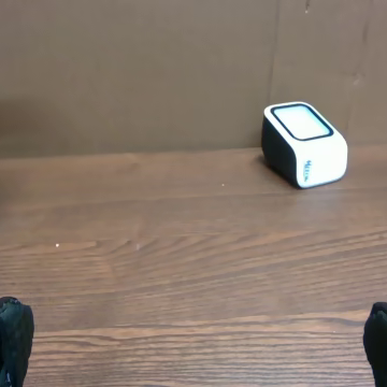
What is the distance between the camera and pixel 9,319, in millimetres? 87
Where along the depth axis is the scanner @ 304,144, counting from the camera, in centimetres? 47.9
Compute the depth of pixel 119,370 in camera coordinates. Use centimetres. 26.3
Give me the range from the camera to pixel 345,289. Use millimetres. 329
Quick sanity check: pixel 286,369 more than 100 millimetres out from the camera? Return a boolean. true
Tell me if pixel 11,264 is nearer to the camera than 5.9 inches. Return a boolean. false
